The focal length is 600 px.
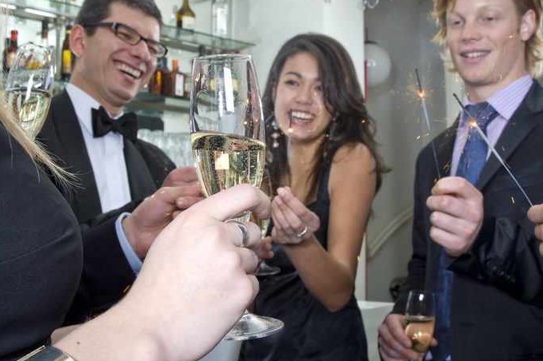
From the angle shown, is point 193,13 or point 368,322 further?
point 193,13

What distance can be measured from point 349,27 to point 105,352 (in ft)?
12.3

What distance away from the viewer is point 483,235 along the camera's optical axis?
128 cm

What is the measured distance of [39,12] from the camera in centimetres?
354

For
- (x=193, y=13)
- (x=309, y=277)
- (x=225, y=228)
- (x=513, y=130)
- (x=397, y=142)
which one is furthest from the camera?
(x=193, y=13)

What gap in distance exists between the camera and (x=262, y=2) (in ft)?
14.2

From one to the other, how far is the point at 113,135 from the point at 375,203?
6.84ft

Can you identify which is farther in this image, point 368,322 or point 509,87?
point 368,322

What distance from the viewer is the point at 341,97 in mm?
1633

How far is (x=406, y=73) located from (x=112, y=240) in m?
0.76

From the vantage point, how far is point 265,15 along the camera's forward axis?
14.1 feet

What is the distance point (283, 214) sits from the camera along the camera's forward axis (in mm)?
1207

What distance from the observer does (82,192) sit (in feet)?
7.28

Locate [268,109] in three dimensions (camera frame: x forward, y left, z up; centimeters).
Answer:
(139, 1, 16)

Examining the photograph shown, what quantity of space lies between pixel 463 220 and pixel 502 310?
13.5 inches

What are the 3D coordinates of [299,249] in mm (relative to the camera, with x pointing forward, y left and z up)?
(1510, -70, -174)

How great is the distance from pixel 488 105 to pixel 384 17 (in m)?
2.97

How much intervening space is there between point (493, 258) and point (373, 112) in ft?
3.66

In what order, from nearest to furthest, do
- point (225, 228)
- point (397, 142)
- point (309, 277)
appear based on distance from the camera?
point (225, 228)
point (309, 277)
point (397, 142)

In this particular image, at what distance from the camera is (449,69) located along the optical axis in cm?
130

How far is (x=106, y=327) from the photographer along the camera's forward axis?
0.54 m

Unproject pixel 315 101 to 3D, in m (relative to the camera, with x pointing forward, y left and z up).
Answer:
(1.51, -0.11, 0.20)

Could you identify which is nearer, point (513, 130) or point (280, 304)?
point (513, 130)
